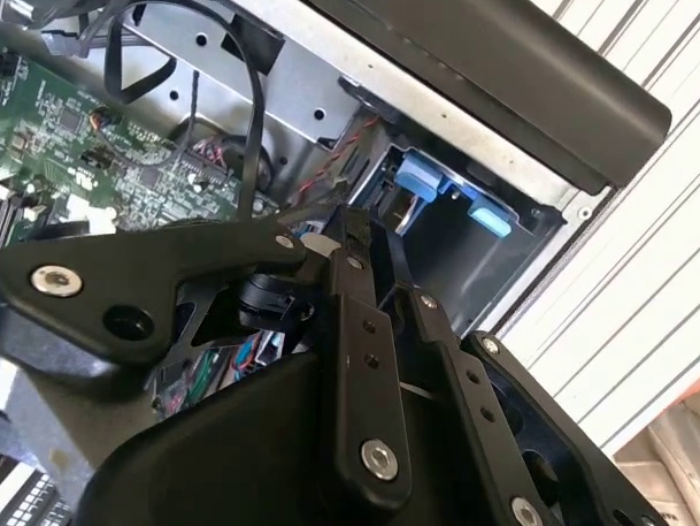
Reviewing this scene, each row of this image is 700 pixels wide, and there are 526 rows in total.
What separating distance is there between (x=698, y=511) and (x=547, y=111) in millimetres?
535

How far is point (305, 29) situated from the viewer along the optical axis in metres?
0.135

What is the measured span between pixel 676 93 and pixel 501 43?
0.807 feet

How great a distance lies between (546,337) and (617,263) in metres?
0.082

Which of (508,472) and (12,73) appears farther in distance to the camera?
(12,73)

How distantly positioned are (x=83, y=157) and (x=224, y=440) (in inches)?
11.39

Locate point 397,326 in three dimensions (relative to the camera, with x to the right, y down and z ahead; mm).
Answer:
(12, 17, 120)

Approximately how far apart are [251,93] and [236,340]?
0.143 meters

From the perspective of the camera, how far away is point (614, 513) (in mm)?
80

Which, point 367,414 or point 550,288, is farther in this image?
point 550,288

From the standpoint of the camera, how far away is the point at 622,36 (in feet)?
0.950

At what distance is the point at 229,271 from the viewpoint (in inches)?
3.62

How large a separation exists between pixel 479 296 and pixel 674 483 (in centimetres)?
47.7

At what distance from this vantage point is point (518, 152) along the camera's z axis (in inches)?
5.91

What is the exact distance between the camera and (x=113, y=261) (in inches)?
3.00

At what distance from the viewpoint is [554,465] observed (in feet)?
0.307

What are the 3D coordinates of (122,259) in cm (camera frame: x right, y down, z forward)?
(-3.9, -0.1, 7.7)

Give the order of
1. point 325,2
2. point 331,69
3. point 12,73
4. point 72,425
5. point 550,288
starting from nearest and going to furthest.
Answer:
point 72,425, point 325,2, point 331,69, point 12,73, point 550,288

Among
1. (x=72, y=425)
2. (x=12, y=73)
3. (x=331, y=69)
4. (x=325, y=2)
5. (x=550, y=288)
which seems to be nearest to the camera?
(x=72, y=425)

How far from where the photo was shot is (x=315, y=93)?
20.8 centimetres

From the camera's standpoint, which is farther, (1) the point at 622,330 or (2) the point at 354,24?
(1) the point at 622,330

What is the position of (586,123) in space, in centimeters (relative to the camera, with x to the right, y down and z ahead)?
(7.6, -4.5, 14.5)

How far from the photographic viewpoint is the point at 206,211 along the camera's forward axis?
31.3 centimetres
